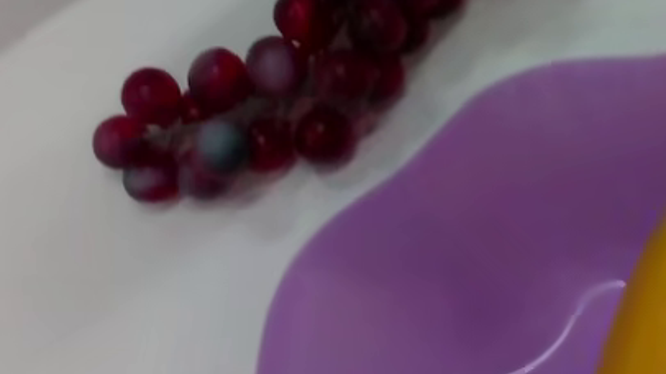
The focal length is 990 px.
If the goal is to get the grape at (148, 91) farther from the photo's vertical midline, should I tap its left or right side? -> right
If the grape at (148, 91) were pushed a little toward the right edge of the frame, would it get farther from the centre? -> no
